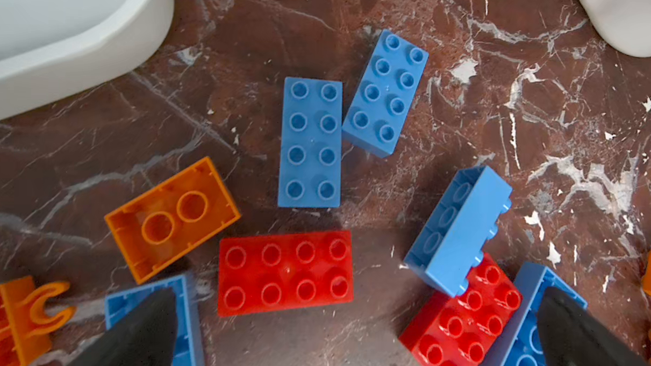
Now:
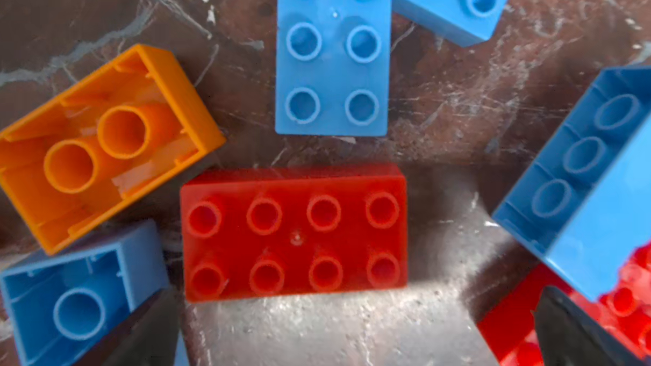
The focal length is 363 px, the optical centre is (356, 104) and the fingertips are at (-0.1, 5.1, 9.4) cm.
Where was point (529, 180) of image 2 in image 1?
[422, 236]
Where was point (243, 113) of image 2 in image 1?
[252, 198]
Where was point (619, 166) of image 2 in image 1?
[457, 219]
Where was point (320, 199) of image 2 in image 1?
[303, 243]
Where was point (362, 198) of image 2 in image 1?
[327, 243]
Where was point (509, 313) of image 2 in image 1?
[416, 323]
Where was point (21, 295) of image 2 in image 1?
[116, 312]
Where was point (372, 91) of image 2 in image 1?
[332, 181]
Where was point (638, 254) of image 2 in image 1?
[478, 271]
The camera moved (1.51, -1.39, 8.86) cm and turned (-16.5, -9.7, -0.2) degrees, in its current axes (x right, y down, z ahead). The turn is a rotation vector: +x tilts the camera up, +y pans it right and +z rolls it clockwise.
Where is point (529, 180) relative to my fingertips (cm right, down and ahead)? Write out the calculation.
Same point in image 1: (422, 236)
Lens distortion: small, but non-square pixels can throw off triangulation
Depth by eye ≈ 12.5 cm
Right of the camera = (x − centre x) × depth ÷ focal length = (529 − 356) × 12.5 ÷ 363 = 6.0 cm
Down from the camera = (y − centre y) × depth ÷ focal length = (180 − 104) × 12.5 ÷ 363 = 2.6 cm
Offset = (right, down, depth) − fingertips = (6.0, 2.6, 12.5) − (-0.1, 5.1, 9.4) = (6.1, -2.5, 3.1) cm
Would the fingertips close on that exact spot? no
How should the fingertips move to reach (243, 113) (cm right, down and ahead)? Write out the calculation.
Same point in image 1: (252, 198)
Lens distortion: small
Corrected for the turn = (252, 198) rotated by (16.5, 9.7, 0.2) degrees = (318, 90)
Disparity in x = 318 − 243 = 75 px
Pixels from centre = 318 − 356 = -38 px
Depth = (focal length × move right − pixels from centre × move ahead) ÷ disparity = (363 × 1.51 − (-38) × 8.86) ÷ 75 = (548.13 − (-336.68)) ÷ 75 = 884.81 ÷ 75 = 11.8 cm
Right of the camera = (x − centre x) × depth ÷ focal length = (243 − 356) × 11.8 ÷ 363 = -3.7 cm
Down from the camera = (y − centre y) × depth ÷ focal length = (113 − 104) × 11.8 ÷ 363 = 0.3 cm
Offset = (right, down, depth) − fingertips = (-3.7, 0.3, 11.8) − (-0.1, 5.1, 9.4) = (-3.6, -4.8, 2.4) cm
Would the fingertips close on that exact spot? no
